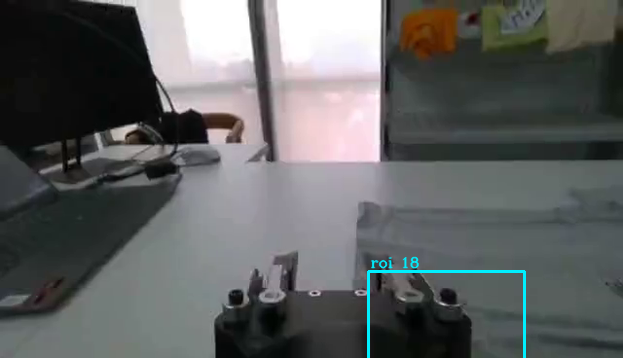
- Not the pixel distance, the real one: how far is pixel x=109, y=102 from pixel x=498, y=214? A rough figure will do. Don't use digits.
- Thirty-seven inches.
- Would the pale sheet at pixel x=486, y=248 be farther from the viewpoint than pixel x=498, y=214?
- No.
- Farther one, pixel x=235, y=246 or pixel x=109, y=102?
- Pixel x=109, y=102.
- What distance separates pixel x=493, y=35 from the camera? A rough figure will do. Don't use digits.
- Forty-one inches.
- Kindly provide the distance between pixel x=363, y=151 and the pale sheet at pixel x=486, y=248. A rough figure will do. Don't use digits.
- Fifty-nine inches.
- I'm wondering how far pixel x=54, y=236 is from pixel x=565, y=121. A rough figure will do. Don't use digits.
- Sixty-three inches.
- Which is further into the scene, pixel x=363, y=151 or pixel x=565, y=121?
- Pixel x=363, y=151.
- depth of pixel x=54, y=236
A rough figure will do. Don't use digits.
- Nineteen inches.
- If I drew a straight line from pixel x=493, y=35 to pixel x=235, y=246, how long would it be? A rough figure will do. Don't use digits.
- Forty-three inches.
